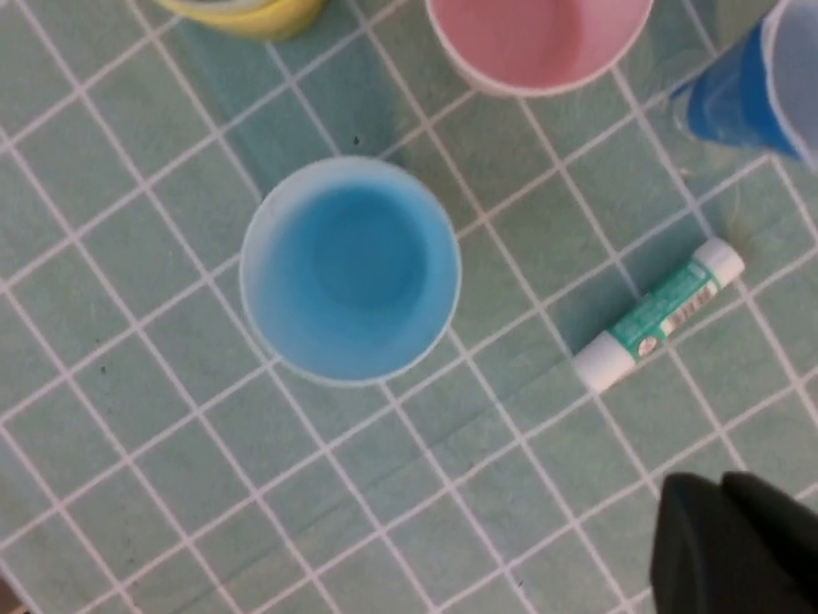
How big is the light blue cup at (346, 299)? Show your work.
Real span ~ 8.0 cm
Endpoints: (337, 382), (363, 159)
Span in pixels = sqrt((363 - 337)**2 + (382 - 159)**2) = 225 px
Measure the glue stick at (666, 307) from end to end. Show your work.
Real span ~ 8.7 cm
Endpoints: (583, 381), (733, 249)
Span in pixels = sqrt((733 - 583)**2 + (381 - 249)**2) = 200 px
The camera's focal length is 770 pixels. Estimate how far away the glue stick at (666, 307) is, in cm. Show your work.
Depth = focal length * real span / span in pixels = 770 * 8.7 / 200 = 33.5 cm
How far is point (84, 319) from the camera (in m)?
0.360
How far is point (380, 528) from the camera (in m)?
0.376
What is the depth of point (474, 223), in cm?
35.8
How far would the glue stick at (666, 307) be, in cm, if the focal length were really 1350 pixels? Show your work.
Depth = focal length * real span / span in pixels = 1350 * 8.7 / 200 = 58.7 cm
